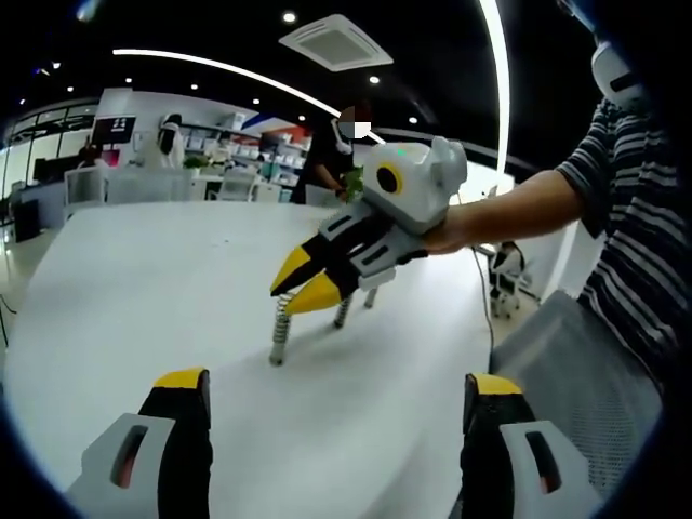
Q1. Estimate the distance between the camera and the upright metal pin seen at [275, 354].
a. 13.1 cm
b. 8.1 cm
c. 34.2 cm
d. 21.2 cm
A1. d.

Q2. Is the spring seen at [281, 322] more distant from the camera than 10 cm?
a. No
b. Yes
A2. b.

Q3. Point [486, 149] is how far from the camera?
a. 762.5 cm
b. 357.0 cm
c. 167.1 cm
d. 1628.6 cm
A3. b.

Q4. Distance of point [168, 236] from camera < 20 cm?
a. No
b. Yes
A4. a.

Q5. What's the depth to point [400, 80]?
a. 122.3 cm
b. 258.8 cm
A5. b.

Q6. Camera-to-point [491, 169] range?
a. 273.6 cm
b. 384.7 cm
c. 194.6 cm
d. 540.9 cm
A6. b.

